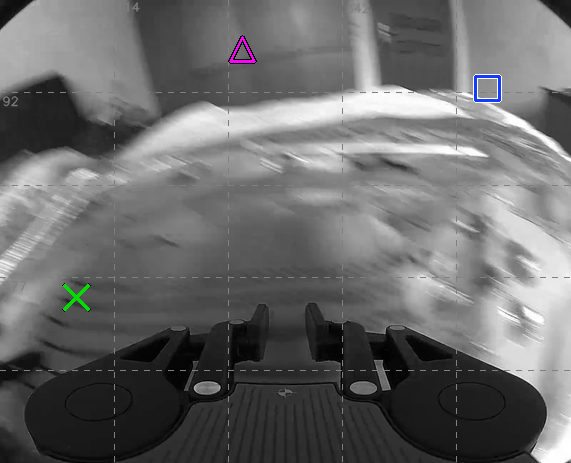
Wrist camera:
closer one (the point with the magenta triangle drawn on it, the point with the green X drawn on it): The point with the green X drawn on it
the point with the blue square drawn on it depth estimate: 154.2 centimeters
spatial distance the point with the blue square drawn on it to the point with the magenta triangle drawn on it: 211.3 centimeters
